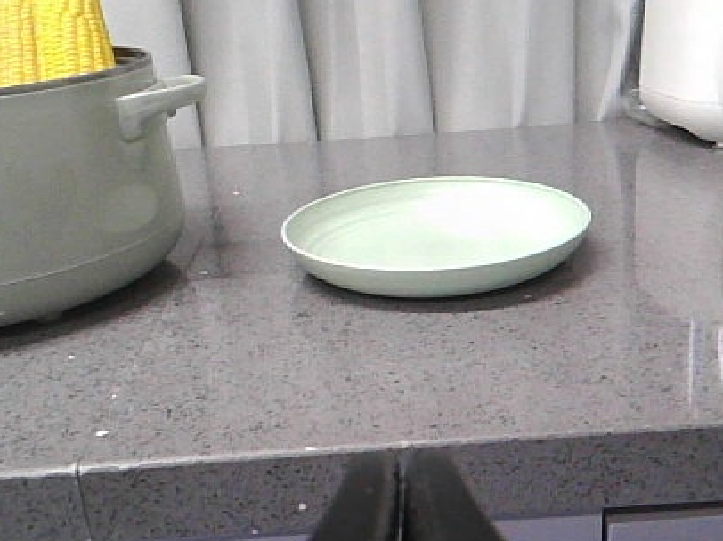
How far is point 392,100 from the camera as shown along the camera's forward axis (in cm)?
96.7

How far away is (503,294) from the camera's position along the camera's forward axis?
516 millimetres

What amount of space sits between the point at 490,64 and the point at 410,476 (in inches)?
35.17

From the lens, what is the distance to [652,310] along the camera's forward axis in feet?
1.576

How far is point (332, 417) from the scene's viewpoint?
39.7 centimetres

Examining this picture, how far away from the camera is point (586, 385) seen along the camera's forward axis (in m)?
0.406

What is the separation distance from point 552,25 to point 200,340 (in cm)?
60.6

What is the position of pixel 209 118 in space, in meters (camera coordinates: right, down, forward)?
(-0.165, -0.165, 0.990)

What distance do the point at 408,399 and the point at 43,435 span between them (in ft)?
0.535

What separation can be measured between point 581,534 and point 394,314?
6.31 inches

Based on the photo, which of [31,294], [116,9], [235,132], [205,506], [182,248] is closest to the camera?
[205,506]

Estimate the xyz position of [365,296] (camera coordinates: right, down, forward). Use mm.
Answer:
(2, 16, 530)

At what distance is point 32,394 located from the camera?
0.444 m

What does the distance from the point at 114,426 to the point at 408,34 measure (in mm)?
635

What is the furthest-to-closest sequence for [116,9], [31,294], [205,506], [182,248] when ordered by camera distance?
1. [116,9]
2. [182,248]
3. [31,294]
4. [205,506]

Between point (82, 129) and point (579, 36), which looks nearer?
point (82, 129)

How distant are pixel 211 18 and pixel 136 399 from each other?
617mm

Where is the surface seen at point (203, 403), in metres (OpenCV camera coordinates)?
(-0.074, 0.063, 0.422)

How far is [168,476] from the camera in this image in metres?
0.376

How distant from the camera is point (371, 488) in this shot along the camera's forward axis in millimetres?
104

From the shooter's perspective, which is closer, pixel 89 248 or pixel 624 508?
pixel 624 508

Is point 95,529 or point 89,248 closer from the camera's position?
point 95,529

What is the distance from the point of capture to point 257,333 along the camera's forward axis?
19.32 inches
